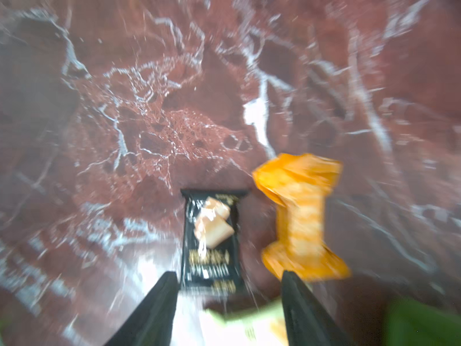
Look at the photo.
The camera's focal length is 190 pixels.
What up/down adjustment of the end effector, in its own frame, centers it on the pale packet at (244, 321)?
6.3 cm down
Relative to the gripper, is the pale packet at (244, 321) on the left?
no
Right or left: which way to slide the gripper toward the black packet at (211, 236)?
left
Along the gripper's pointing direction, would the black packet at (211, 236) lie beyond a 2 cm advance?
yes
